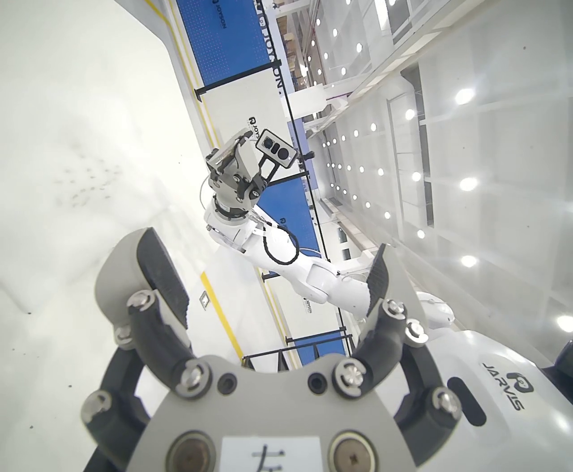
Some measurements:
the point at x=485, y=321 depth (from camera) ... 3.84 m
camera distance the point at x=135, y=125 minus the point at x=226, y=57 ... -2.09 m
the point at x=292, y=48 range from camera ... 5.48 m
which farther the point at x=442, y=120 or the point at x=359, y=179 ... the point at x=359, y=179
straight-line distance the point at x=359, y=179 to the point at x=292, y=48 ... 4.01 m
